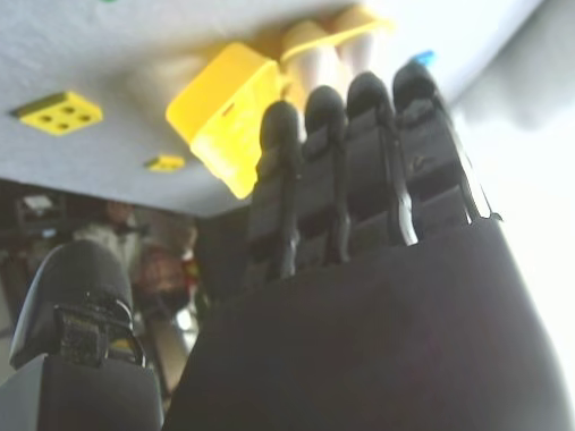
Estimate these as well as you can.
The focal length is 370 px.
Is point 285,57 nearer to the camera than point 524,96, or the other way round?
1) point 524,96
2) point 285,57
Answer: 2)
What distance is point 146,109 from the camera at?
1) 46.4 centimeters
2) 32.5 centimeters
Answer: 2)
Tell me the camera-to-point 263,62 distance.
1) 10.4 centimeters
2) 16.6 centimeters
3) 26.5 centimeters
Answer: 3)
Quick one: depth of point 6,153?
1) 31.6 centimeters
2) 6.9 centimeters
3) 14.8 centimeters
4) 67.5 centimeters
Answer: 1)
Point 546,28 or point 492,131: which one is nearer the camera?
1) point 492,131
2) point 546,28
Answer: 2)
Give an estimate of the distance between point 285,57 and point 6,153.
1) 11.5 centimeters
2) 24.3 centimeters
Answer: 2)
